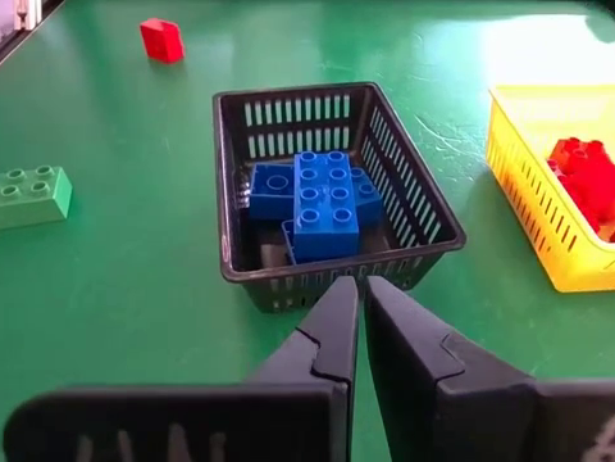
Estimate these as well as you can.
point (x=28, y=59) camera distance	0.42 metres
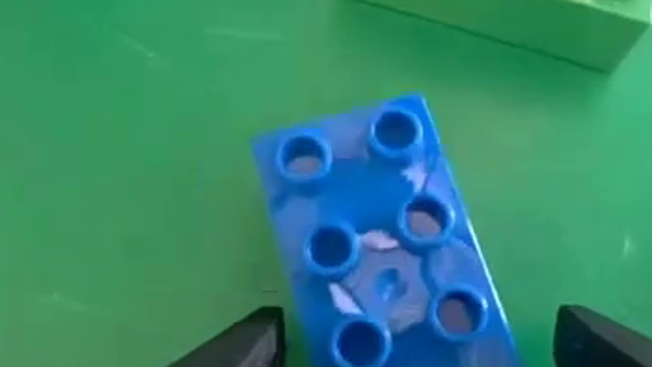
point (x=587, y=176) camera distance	0.12 metres
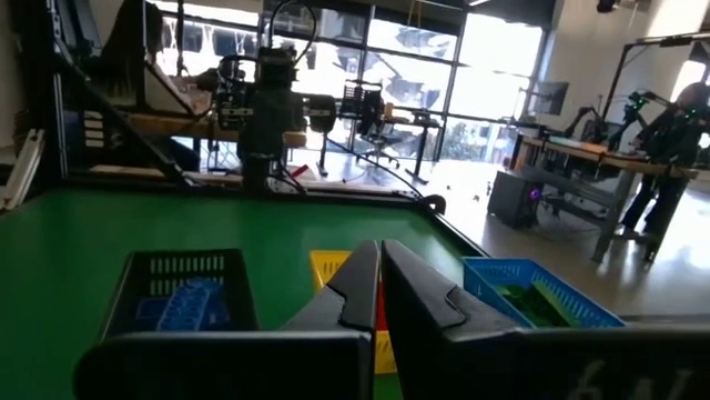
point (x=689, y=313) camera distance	2.20 metres
